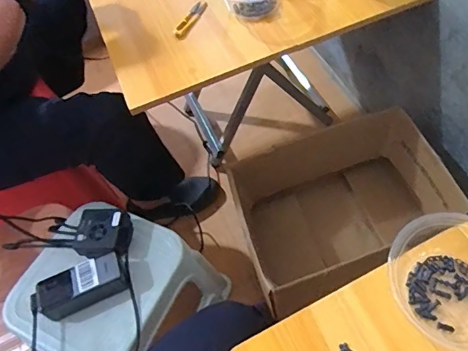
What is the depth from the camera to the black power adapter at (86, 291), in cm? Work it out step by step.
Edge pixels: (36, 305), (126, 265)
Actual span parallel to the image plane ≈ 16.4 cm
Apparent span = √((126 - 36)² + (305 - 265)²) = 98 px
Focal length ≈ 440 px
Depth = focal length · actual span / apparent span = 440 · 16.4 / 98 = 73.6 cm
